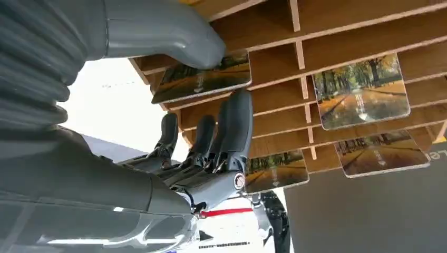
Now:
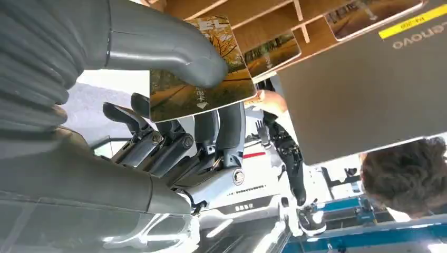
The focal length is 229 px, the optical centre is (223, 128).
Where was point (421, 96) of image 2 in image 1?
[422, 222]
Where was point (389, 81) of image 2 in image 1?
[389, 197]
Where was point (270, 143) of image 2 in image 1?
[260, 203]
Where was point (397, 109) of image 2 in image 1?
[397, 231]
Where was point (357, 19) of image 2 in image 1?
[365, 158]
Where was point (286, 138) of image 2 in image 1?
[276, 200]
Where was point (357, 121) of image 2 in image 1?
[355, 233]
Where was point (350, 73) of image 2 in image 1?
[351, 179]
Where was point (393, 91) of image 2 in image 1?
[393, 209]
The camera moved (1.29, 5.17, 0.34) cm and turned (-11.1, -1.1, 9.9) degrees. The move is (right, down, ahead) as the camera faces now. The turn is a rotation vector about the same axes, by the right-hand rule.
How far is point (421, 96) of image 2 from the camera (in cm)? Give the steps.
Same point in image 1: (422, 222)
Lens distortion: small
With the camera's turn undone = (422, 222) rotated by (11.1, 1.1, -9.9) degrees = (430, 141)
Parallax in y = 141 - 96 = 45 px
Pixels from centre = 141 - 128 = 13 px
Depth = (focal length * move down - pixels from centre * move ahead) / parallax = (229 * 5.17 - 13 * 0.34) / 45 = (1183.93 - 4.42) / 45 = 1179.51 / 45 = 26.2 cm
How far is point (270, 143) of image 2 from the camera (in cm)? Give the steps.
Same point in image 1: (260, 203)
Lens distortion: small
With the camera's turn undone = (260, 203) rotated by (11.1, 1.1, -9.9) degrees = (271, 149)
Parallax in y = 149 - 143 = 6 px, too small to triangulate
Depth ~ 204.3 cm
